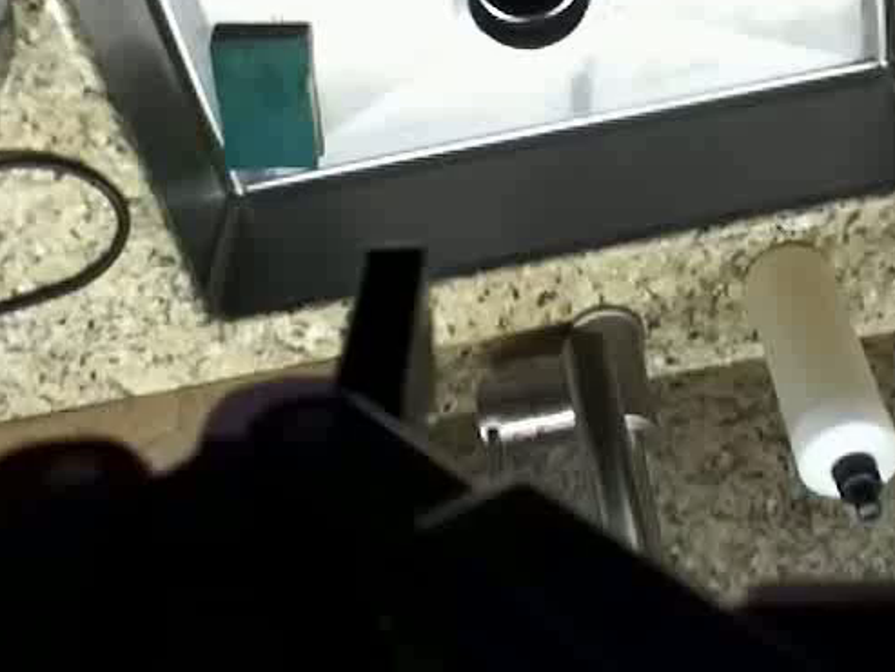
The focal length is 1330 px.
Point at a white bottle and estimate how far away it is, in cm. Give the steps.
Position in the image: (830, 404)
Edges: (777, 397), (869, 368)
Size in the image = √((869 − 777)² + (397 − 368)²) = 96 px
True size ≈ 6.1 cm
Distance from the camera = focal length × true size / size in the image = 1330 × 6.1 / 96 = 84.5 cm
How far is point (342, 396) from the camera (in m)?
0.120
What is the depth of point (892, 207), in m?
0.934
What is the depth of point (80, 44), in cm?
81.4
